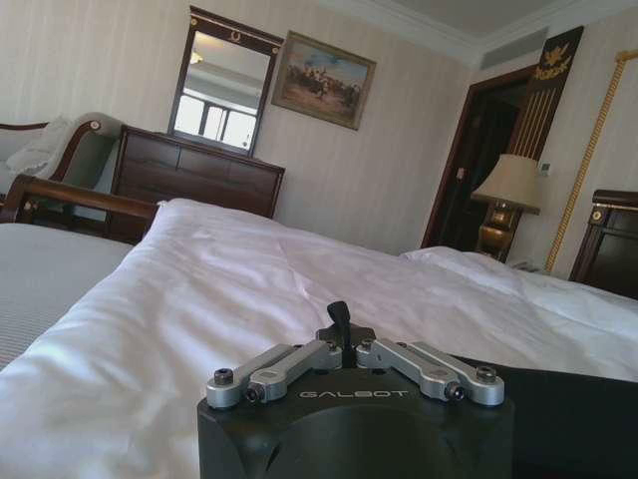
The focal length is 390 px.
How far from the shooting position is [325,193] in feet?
11.71

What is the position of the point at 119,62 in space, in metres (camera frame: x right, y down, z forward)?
(-1.554, -1.405, 2.995)

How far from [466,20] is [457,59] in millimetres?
366

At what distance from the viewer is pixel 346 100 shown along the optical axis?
3.44 m

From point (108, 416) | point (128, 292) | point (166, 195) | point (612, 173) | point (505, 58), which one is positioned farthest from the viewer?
point (505, 58)

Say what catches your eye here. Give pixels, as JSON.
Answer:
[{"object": "black cloth", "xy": [558, 404]}]

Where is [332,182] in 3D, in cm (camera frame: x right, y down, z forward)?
(10.0, -57.0, 356.3)

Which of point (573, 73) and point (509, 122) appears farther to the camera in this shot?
point (509, 122)

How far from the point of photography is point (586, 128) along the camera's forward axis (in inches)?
92.95

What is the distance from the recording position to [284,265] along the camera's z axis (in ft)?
2.60

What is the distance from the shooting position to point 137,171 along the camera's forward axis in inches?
107.50

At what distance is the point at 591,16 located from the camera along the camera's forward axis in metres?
2.50

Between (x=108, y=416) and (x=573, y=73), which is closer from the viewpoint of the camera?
(x=108, y=416)

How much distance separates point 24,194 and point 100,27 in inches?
89.86

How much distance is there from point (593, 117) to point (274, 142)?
228.3cm

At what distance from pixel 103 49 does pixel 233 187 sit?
4.791ft

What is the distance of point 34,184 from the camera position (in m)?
1.32

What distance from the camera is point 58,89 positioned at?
2.94 metres
